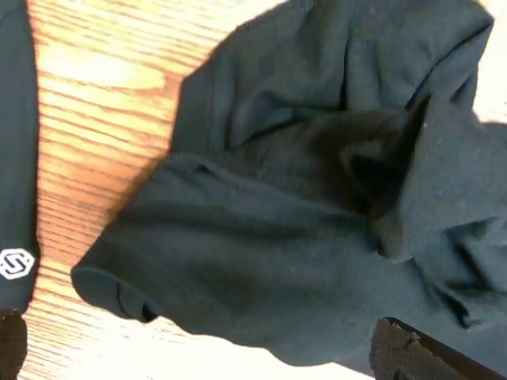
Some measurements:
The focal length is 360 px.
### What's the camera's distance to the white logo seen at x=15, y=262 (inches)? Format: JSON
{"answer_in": 8.1}

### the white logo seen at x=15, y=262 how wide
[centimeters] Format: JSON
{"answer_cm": 1.9}

